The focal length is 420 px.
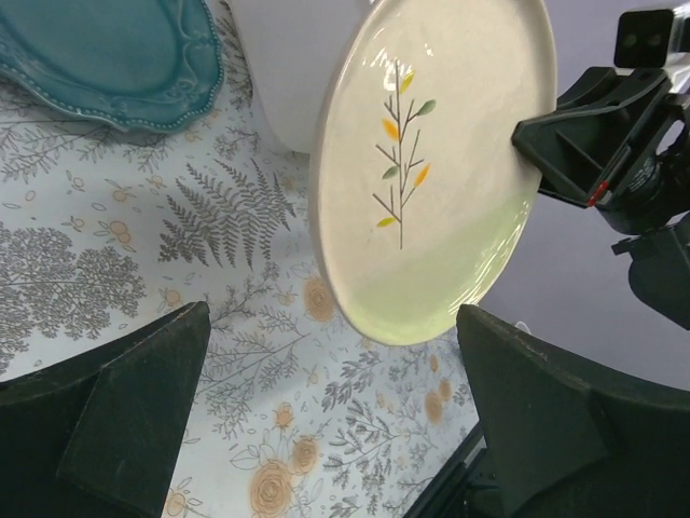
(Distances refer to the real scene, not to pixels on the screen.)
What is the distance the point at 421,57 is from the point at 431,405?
42.7cm

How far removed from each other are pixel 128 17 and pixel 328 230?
28.0 centimetres

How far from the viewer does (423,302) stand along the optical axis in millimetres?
259

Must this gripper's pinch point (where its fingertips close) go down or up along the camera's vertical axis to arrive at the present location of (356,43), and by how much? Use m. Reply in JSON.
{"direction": "up", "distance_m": 0.101}

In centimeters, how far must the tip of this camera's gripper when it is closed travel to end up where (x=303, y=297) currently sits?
25.6

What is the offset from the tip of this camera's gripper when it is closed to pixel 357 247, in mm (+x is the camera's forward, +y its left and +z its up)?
(53, -11, 25)

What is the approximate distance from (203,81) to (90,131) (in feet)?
0.342

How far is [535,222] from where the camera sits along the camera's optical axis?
672 millimetres

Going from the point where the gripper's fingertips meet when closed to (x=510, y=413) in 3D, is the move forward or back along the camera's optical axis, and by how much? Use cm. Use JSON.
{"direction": "back", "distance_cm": 4.5}

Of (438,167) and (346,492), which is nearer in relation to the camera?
(438,167)

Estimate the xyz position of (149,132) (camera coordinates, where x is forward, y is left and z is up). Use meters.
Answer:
(0.325, 0.145, 0.101)

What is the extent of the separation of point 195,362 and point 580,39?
699 millimetres

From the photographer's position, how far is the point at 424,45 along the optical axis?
0.193 m

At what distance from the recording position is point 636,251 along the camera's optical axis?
0.346 m

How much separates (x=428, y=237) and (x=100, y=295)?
0.207 metres

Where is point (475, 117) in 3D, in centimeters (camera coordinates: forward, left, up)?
(23.8, -7.9, 8.2)

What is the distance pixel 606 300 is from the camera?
2.081 ft

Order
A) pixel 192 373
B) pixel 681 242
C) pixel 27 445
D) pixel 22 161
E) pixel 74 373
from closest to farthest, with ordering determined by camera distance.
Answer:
1. pixel 27 445
2. pixel 74 373
3. pixel 192 373
4. pixel 22 161
5. pixel 681 242

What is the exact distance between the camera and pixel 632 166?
0.973 ft

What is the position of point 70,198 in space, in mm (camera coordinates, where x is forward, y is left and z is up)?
(269, 171, 42)

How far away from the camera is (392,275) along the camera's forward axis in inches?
9.06

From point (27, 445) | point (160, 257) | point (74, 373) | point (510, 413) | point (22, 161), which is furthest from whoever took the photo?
point (160, 257)

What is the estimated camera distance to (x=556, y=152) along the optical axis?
287mm

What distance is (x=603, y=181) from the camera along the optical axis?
0.976 ft

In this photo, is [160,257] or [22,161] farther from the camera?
[160,257]

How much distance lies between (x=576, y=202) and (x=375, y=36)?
219 millimetres
